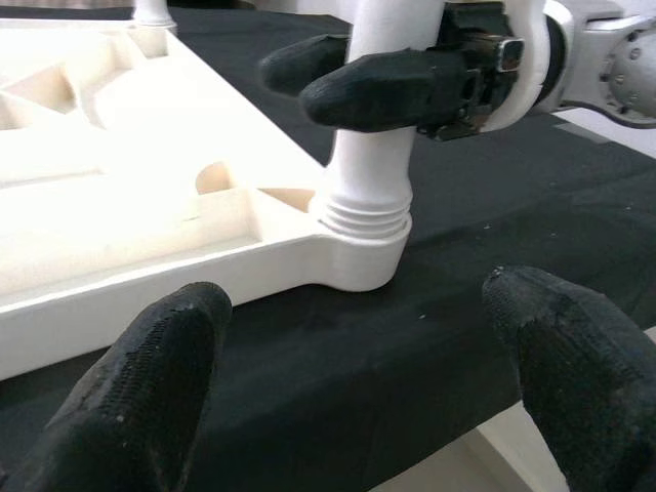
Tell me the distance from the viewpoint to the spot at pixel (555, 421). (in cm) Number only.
7.5
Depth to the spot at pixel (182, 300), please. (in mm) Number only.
83
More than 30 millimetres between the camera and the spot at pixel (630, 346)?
Yes
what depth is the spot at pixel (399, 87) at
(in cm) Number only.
16.1
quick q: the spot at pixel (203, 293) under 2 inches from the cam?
No
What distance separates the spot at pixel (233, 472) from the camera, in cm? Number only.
16.6
